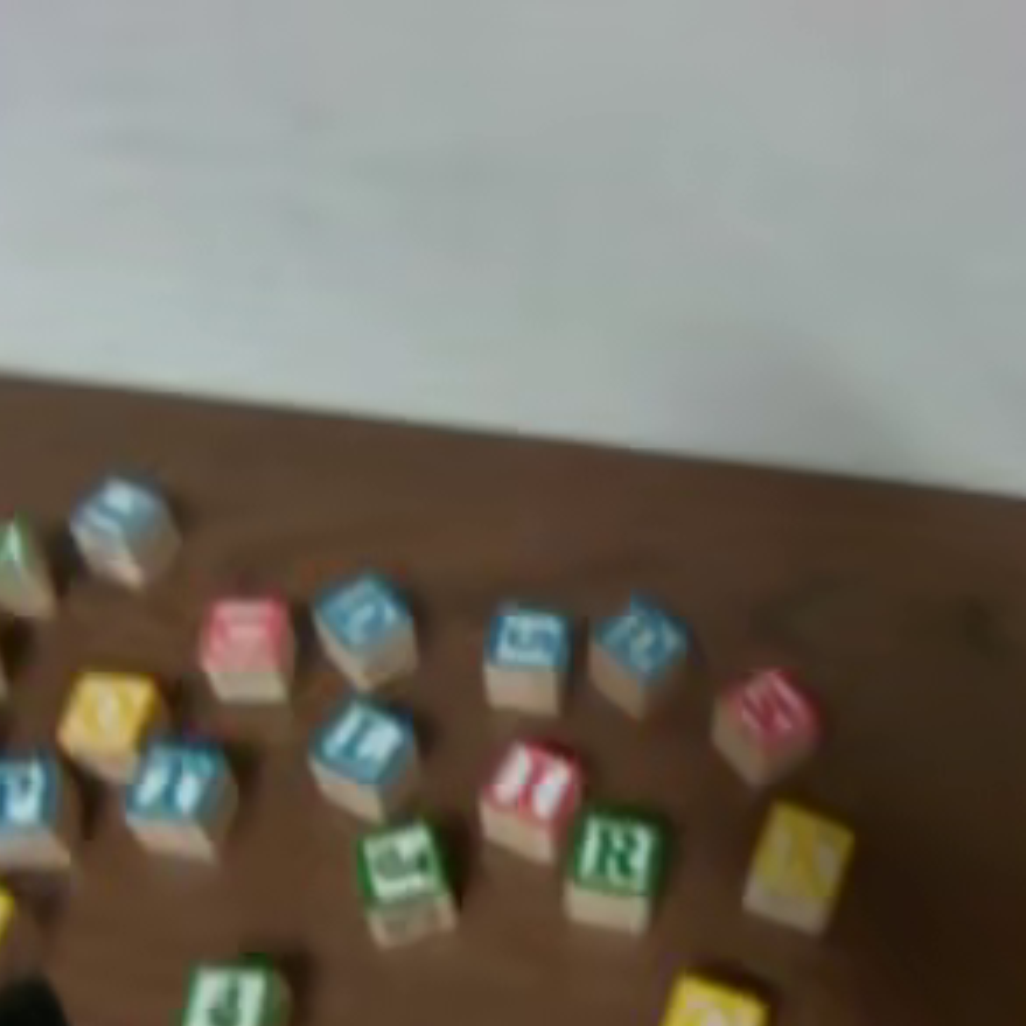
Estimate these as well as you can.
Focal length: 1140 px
[request] Which way does the yellow cube seen at (719, 1017) travel if it's shoved inward, toward the photo's middle, left or right? Answer in JSON.
[reply] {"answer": "left"}
[request] If you read the photo like a line of English text, does the yellow cube seen at (719, 1017) come before or after the middle? Answer in JSON.
[reply] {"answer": "after"}
